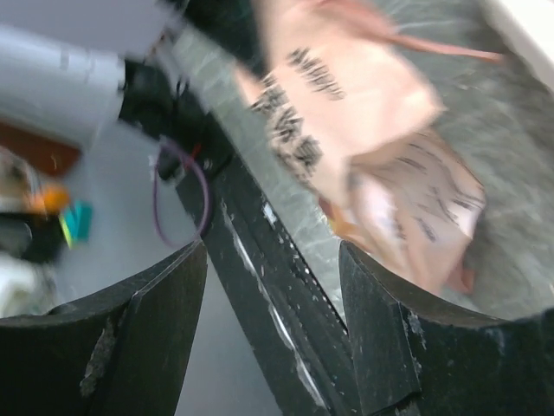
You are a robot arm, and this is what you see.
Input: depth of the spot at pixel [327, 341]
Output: The depth is 36.6 cm.
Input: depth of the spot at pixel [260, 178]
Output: The depth is 47.3 cm.
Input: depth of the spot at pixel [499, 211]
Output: The depth is 30.7 cm.
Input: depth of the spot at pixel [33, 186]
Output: The depth is 90.3 cm.
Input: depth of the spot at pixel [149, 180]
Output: The depth is 60.8 cm.
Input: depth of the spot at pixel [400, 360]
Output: The depth is 6.9 cm.
